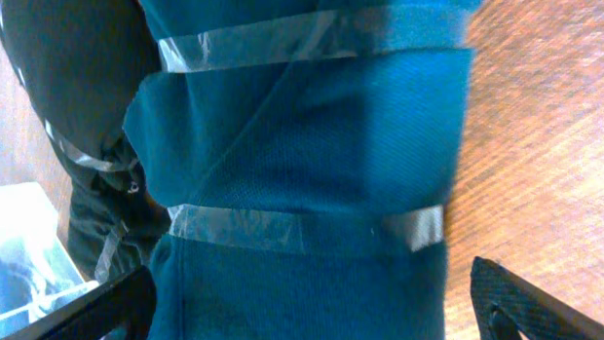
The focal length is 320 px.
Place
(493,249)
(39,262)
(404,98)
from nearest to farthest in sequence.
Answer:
(404,98) < (493,249) < (39,262)

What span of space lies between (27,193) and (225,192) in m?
0.45

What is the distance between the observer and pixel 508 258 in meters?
0.13

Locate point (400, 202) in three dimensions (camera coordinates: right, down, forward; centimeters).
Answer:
(3.4, 1.1, 10.8)

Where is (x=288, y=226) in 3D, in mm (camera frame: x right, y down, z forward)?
(-4, 19, 107)

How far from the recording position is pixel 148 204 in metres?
0.26

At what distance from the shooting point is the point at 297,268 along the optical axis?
106 mm

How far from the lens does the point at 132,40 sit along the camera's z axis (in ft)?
0.60

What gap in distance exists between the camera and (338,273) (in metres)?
0.10

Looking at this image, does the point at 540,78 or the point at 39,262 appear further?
the point at 39,262

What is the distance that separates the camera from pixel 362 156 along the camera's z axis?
101 mm

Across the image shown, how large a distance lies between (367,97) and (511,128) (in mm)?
59

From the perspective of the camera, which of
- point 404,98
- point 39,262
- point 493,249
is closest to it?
point 404,98

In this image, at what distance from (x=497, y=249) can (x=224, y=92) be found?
0.402 feet

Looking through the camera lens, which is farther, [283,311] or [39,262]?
[39,262]

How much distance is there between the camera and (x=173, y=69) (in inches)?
4.67

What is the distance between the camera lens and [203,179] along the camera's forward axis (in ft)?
0.37

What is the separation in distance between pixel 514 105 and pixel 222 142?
0.10m

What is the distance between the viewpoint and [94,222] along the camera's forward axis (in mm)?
255

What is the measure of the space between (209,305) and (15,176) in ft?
1.75

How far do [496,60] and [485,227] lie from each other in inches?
2.54

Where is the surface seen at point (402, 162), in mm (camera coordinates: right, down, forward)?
(33, -3, 105)
